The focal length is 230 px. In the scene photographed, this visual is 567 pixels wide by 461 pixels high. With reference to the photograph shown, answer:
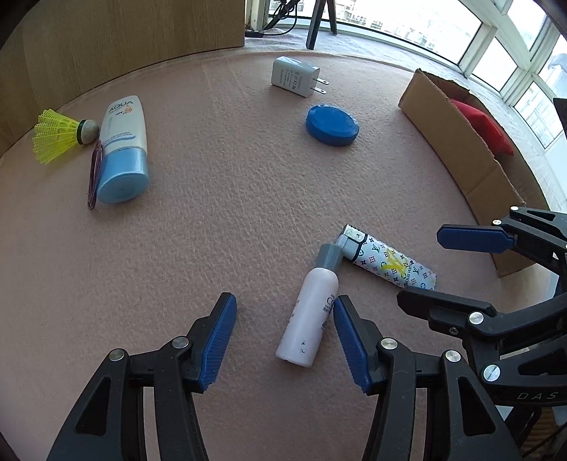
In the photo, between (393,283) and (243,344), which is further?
(393,283)

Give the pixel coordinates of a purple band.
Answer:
[95, 178]

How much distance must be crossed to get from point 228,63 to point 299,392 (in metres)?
0.36

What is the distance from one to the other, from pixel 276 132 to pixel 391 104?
180 mm

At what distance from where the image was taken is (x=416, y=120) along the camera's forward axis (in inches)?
8.86

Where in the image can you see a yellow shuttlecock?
[58, 135]

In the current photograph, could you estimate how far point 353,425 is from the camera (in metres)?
0.10

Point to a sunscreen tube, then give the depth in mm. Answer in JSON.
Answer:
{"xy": [123, 148], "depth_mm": 131}

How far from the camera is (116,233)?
13.2cm

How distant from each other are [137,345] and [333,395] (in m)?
0.12

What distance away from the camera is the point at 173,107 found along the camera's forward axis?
0.19m

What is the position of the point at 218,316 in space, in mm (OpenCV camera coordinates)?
(-29, 38, 94)

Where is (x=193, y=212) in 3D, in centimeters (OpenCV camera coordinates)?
(-6.1, -1.3, 14.7)

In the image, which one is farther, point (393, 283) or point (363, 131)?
point (363, 131)

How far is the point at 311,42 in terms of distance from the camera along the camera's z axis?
29.4cm

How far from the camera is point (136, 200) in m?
0.14

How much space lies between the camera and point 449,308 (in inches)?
3.24

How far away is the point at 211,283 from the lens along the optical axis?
0.423ft

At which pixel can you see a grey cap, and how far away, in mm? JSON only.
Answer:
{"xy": [329, 257], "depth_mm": 130}

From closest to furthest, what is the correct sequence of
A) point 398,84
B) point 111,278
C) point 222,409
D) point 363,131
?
point 222,409 → point 111,278 → point 363,131 → point 398,84

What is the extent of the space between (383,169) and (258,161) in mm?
110
